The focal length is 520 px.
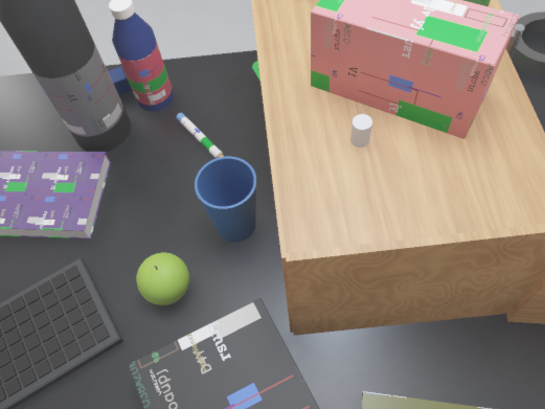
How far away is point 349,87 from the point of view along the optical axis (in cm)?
49.8

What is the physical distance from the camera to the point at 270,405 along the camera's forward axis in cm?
51.5

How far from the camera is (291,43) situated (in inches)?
22.01

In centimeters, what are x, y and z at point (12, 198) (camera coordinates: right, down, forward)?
(-36.5, -0.9, 70.5)

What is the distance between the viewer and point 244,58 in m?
0.85

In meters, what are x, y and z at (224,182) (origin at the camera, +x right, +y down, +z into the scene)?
(-0.061, -0.028, 0.648)

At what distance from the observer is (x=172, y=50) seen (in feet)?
6.62

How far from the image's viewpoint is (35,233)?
0.69 metres

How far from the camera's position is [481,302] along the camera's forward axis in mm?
564

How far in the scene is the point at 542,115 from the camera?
29.39 inches

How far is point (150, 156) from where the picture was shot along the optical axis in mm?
757

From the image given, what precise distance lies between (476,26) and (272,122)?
0.626ft

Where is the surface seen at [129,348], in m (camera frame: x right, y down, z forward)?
(-0.173, 0.174, 0.609)
